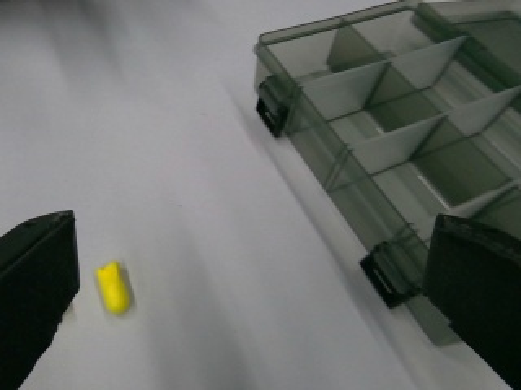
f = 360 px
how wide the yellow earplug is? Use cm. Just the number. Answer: 1.2
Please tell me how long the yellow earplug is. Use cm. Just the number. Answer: 2.4
